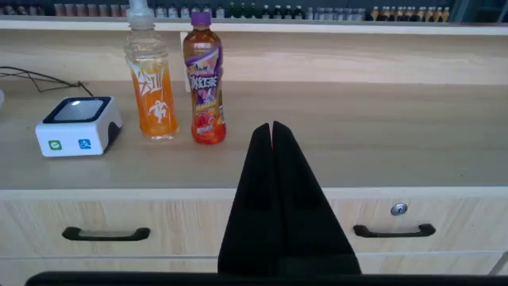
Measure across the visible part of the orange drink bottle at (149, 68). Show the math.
True size ≈ 6.0 cm
Endpoints: (130, 71), (168, 67)
Size in the image = √((168 - 130)² + (71 - 67)²) = 38 px
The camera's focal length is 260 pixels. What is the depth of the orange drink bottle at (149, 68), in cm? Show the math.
Distance from the camera = focal length · true size / size in the image = 260 · 6.0 / 38 = 41.1 cm
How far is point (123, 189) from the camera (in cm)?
38.4
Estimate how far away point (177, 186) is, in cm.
39.2
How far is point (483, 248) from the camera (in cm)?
49.0
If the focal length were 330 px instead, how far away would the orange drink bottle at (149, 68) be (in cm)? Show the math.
Distance from the camera = focal length · true size / size in the image = 330 · 6.0 / 38 = 52.1 cm
